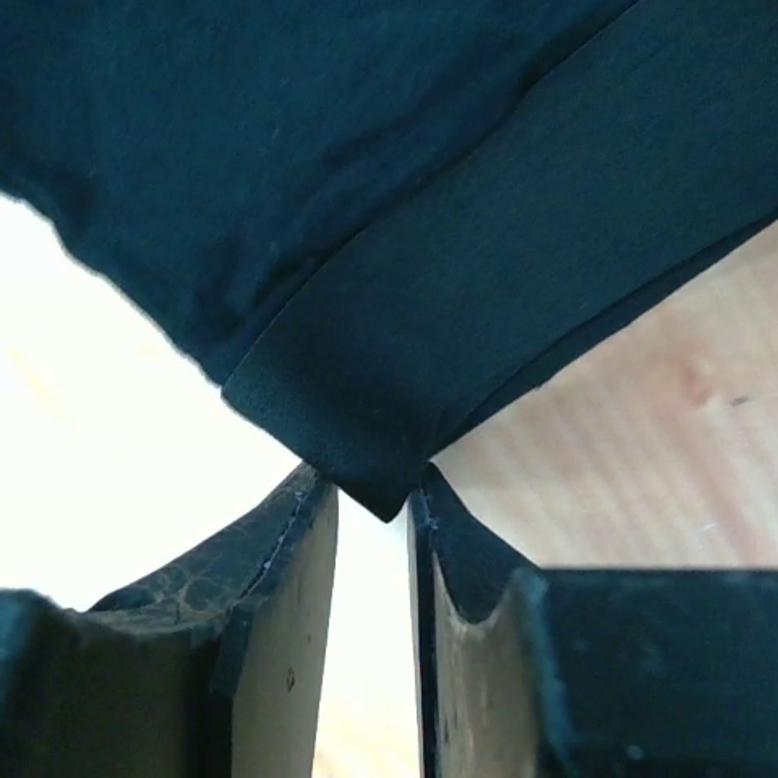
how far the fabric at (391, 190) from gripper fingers Estimated at 5.8 centimetres.
